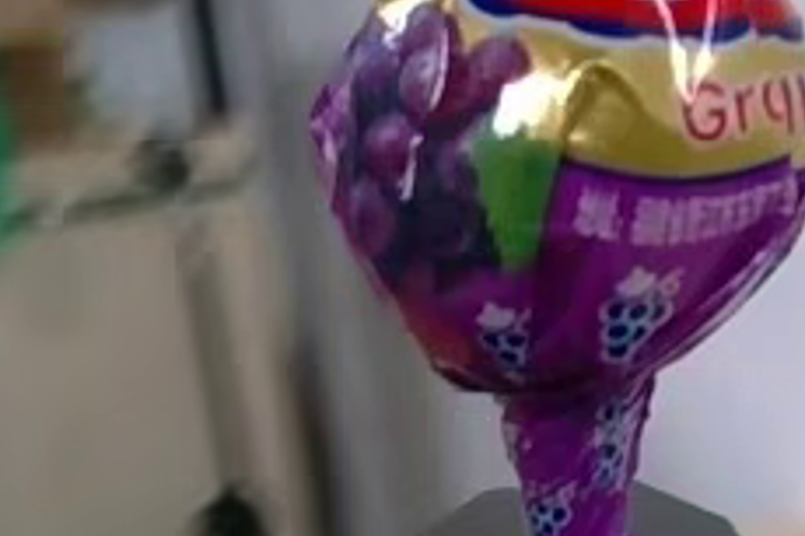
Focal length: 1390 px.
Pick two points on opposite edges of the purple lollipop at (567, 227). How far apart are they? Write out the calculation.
True span ≈ 2.7 cm
Opposite edges: (317, 99), (728, 310)
Span in pixels = √((728 − 317)² + (310 − 99)²) = 462 px
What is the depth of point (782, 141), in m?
0.076
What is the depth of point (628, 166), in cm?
7.2
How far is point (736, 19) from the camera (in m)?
0.076
